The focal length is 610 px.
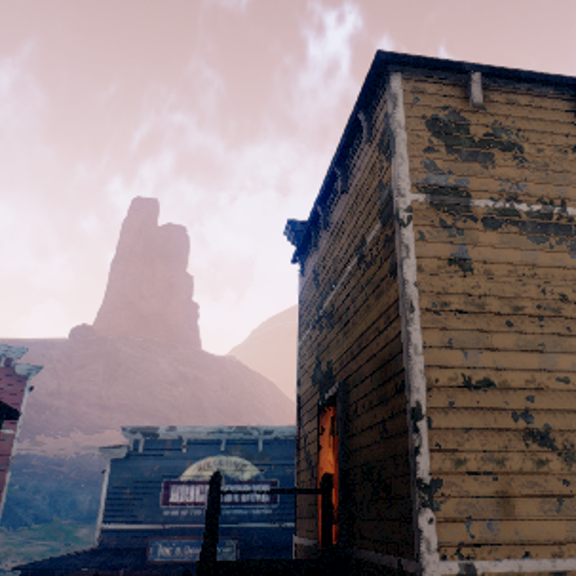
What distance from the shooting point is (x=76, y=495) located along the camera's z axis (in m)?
66.4

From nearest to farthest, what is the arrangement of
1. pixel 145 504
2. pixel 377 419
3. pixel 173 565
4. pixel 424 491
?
1. pixel 424 491
2. pixel 377 419
3. pixel 173 565
4. pixel 145 504

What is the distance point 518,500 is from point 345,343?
4012 mm

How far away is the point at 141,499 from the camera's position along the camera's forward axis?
28.7 m

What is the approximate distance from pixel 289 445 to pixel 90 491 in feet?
147

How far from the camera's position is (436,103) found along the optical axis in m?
8.09

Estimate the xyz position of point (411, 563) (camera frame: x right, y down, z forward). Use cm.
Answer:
(128, 269, 659)

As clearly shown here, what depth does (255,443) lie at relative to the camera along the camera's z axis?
1149 inches

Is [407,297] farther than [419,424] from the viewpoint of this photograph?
Yes

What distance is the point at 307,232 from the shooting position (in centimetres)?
1373

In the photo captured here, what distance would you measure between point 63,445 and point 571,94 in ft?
252

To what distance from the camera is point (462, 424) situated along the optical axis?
675 cm

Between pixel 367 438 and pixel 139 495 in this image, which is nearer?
pixel 367 438

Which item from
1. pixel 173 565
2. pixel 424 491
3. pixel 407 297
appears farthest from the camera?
pixel 173 565

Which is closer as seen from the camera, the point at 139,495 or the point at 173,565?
the point at 173,565

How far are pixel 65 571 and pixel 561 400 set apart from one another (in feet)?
78.4

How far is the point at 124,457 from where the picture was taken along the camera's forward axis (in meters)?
29.3

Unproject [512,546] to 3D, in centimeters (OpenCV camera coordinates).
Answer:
(228, 252, 646)

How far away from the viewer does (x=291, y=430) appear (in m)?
29.0

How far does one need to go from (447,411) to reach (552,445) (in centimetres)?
121

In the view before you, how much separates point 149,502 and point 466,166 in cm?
2470

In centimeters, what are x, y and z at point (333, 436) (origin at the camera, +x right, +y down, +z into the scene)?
(87, 252, 1132)

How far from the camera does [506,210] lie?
303 inches
